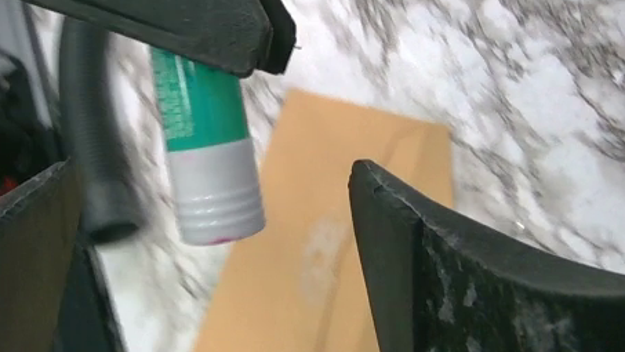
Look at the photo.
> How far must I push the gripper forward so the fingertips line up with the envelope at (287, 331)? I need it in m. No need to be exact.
0.04m
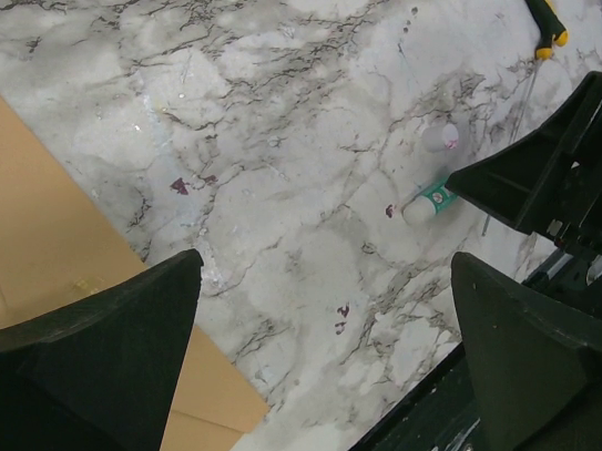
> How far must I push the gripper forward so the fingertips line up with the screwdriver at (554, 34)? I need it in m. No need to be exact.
0.35m
